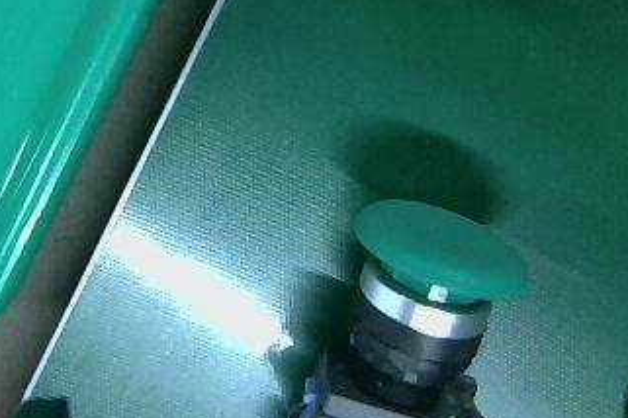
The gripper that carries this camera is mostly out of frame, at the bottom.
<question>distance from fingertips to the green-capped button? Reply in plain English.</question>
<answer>It's 4.6 centimeters.</answer>
